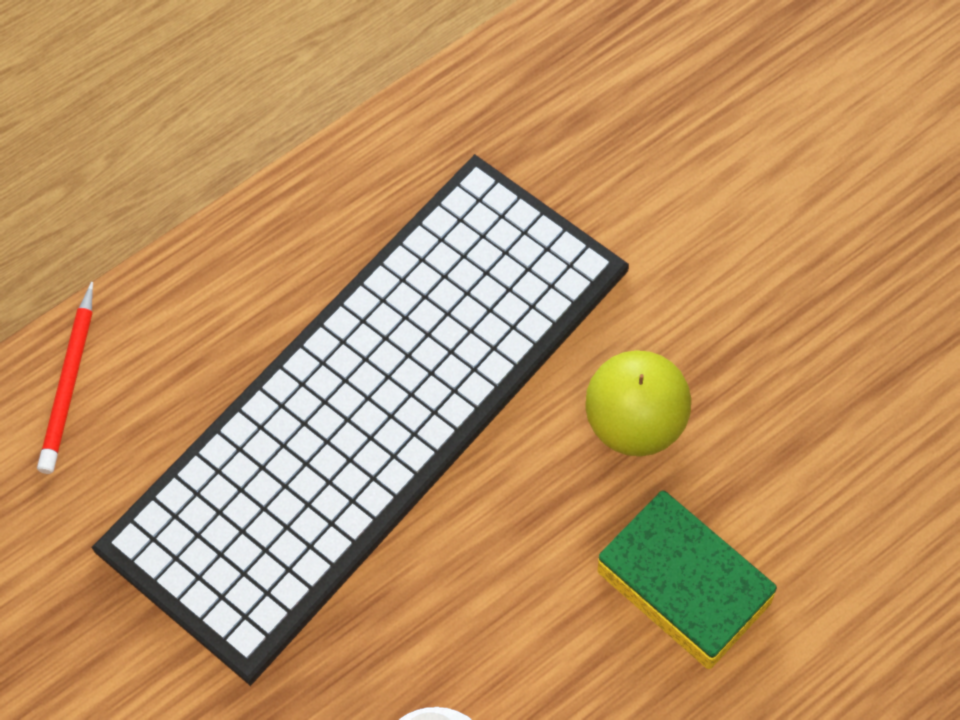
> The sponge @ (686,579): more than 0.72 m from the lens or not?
Yes.
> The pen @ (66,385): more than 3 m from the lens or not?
No.
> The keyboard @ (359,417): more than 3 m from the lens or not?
No.
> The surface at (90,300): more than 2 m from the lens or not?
No.
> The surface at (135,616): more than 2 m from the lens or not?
No.
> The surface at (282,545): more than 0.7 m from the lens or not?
Yes.
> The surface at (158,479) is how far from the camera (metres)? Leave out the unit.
1.179
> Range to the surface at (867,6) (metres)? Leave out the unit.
1.332
